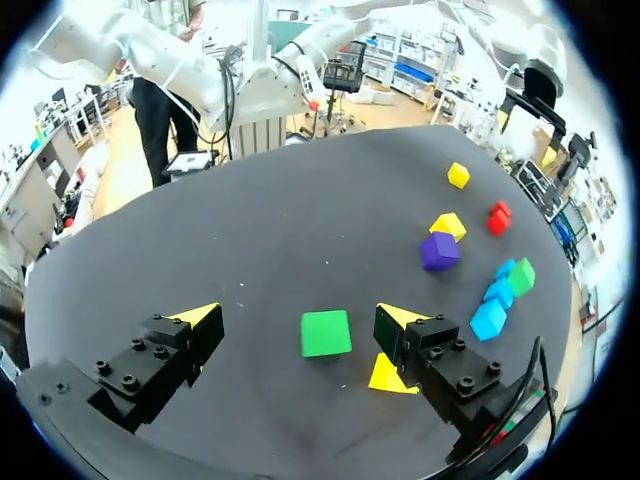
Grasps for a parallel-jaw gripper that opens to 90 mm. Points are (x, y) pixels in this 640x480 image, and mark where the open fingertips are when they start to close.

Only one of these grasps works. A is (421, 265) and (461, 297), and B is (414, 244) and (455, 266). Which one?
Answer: B

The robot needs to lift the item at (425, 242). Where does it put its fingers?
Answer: [[434, 218], [447, 276]]

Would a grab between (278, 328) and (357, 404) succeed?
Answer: No

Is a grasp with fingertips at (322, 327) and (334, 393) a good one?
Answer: No

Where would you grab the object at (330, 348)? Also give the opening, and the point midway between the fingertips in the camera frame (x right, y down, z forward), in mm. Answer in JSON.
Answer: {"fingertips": [[284, 338], [355, 334]], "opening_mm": 54, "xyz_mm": [11, 78, 145]}

